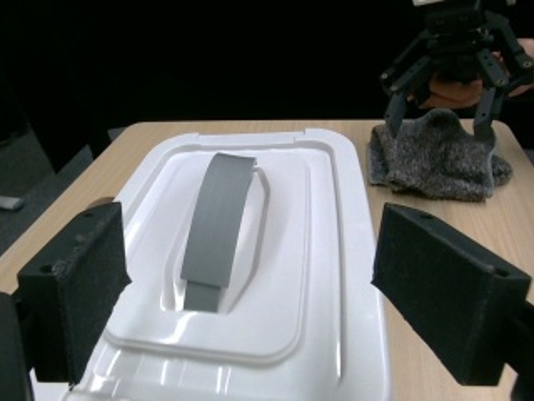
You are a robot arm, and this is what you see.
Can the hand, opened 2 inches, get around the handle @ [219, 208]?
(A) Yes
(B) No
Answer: (A) Yes
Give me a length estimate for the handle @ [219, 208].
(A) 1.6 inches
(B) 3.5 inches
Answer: (B) 3.5 inches
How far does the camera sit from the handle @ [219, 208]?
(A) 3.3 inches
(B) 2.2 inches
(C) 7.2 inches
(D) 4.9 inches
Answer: (C) 7.2 inches
